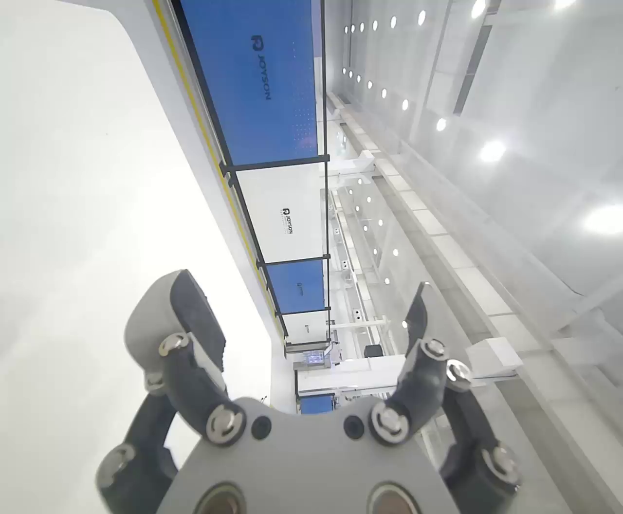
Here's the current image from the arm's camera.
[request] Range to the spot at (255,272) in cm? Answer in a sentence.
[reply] Seen from the camera, the spot at (255,272) lies at a depth of 224 cm.
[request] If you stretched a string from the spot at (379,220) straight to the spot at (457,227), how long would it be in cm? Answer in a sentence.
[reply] The 3D distance between the spot at (379,220) and the spot at (457,227) comes to 183 cm.
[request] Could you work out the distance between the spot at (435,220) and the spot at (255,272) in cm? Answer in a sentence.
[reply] The distance separating the spot at (435,220) and the spot at (255,272) is roughly 418 cm.
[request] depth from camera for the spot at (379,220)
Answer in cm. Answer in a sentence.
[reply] Relative to the camera, the spot at (379,220) sits at a depth of 574 cm.
